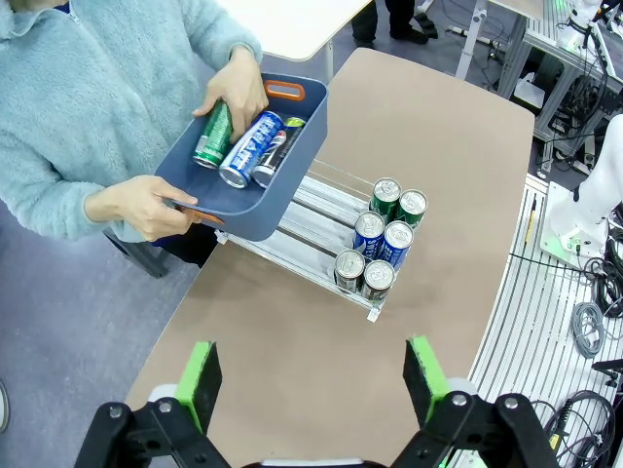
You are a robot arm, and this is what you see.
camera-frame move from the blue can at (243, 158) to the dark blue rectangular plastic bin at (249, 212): 2.3cm right, 8.8cm down and 7.0cm back
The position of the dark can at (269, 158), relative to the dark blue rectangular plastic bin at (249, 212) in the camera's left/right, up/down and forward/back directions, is 1.5cm right, 8.9cm up and 8.2cm forward.
